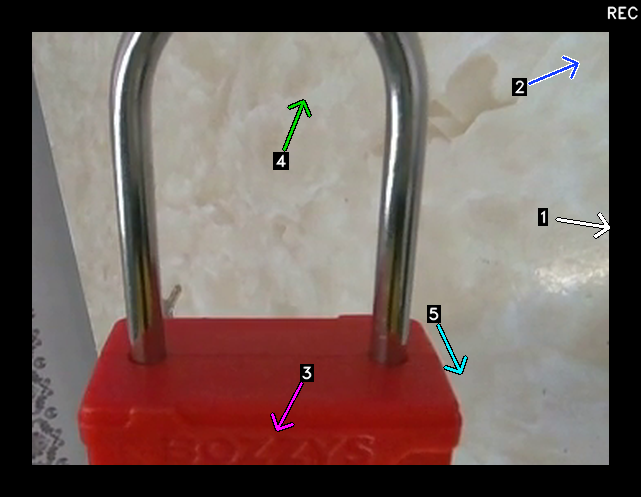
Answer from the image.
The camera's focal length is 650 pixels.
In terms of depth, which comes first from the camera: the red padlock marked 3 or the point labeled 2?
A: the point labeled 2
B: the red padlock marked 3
B
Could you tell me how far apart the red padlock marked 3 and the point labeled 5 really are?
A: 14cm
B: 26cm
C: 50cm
B
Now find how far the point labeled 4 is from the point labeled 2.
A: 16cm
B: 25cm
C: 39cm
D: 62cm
A
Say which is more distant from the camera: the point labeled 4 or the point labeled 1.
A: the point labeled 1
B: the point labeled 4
B
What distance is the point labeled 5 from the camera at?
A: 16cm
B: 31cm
B
